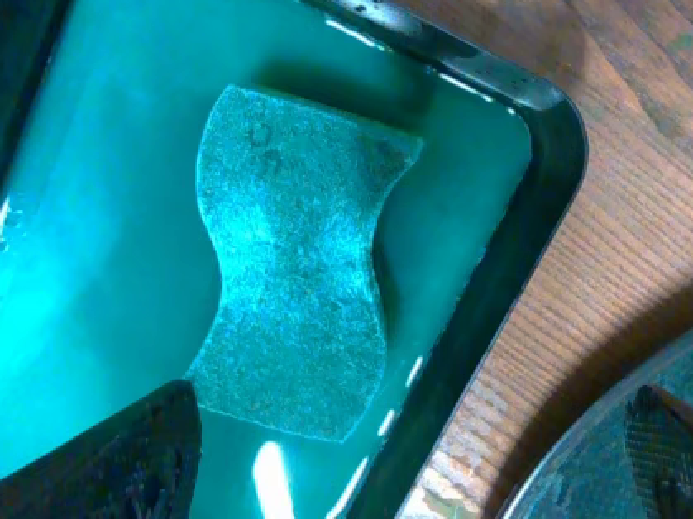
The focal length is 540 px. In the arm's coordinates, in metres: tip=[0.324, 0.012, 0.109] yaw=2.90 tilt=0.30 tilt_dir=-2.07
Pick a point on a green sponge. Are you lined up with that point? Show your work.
Green sponge: at (296, 278)
Where the gripper would land: (387, 259)
Error right in the picture ≈ -0.032 m
Error up in the picture ≈ -0.001 m
Picture right, in the arm's axes = (cos(yaw), sin(yaw)) = (cos(2.90), sin(2.90)) = (-0.971, 0.239)
Picture up, in the arm's axes = (-sin(yaw), cos(yaw)) = (-0.239, -0.971)
Move = error right × picture right + error up × picture up = -0.032 × (-0.971, 0.239) + (-0.001) × (-0.239, -0.971) = (0.031, -0.007) m
New position = tip + move = (0.324, 0.012) + (0.031, -0.007) = (0.355, 0.005) m
Distance to move = √(0.031² + (-0.007)²) = 0.032 m
Lined up (within 0.02 m)? 0.032 ≥ 0.02, so no
